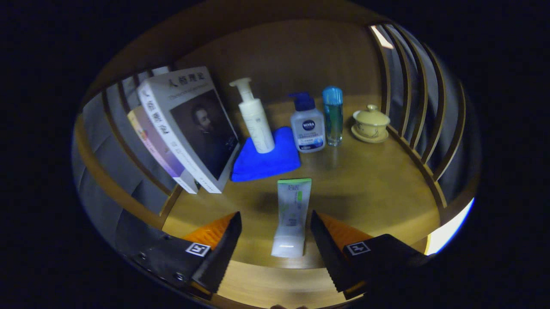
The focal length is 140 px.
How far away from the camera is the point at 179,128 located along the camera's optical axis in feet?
0.555

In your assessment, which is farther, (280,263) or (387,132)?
(387,132)

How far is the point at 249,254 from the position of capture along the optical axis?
152 millimetres

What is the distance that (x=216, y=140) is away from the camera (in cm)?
26.3

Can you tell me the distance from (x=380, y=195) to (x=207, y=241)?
23.2cm

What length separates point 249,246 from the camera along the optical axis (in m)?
0.163

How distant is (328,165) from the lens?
0.251 metres

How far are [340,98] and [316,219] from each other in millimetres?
213

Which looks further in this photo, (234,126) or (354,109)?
(234,126)

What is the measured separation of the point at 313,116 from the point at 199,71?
0.257m

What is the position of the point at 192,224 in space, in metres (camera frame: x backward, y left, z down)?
(-0.205, 0.163, 0.141)

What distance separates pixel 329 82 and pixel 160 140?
375mm

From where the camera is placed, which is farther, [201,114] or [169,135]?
[201,114]

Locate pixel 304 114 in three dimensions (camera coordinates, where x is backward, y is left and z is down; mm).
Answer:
(-221, -45, -88)

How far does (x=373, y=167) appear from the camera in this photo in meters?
0.216

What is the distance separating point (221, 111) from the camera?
28.8cm

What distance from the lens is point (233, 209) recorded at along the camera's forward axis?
221mm

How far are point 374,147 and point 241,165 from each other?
28.3cm

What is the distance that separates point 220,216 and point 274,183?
4.75 inches

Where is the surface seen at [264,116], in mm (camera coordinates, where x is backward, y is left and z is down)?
(-258, 27, -97)

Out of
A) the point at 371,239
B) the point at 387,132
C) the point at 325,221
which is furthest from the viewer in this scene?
the point at 387,132

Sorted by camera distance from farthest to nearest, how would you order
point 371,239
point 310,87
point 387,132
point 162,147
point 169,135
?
point 310,87, point 387,132, point 162,147, point 169,135, point 371,239

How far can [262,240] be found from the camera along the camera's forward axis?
0.553 feet
